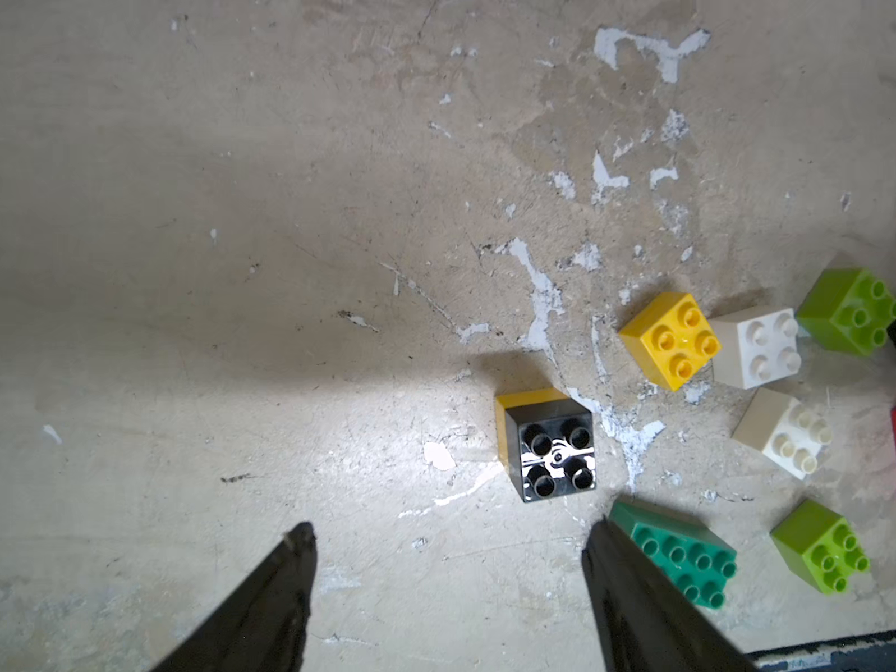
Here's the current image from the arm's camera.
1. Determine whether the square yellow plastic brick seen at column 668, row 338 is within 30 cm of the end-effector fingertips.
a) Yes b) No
a
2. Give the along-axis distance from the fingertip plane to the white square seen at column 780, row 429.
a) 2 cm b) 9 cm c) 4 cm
b
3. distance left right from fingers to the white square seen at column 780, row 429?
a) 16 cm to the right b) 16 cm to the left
a
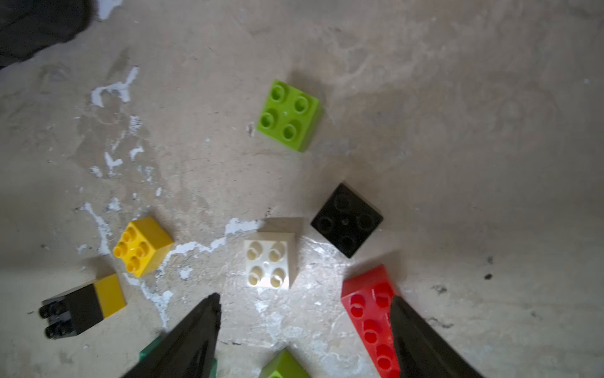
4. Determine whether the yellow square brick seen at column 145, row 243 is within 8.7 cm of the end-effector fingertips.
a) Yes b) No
b
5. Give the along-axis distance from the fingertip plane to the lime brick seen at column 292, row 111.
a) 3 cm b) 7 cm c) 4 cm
b
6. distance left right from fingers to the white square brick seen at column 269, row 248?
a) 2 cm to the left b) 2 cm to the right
a
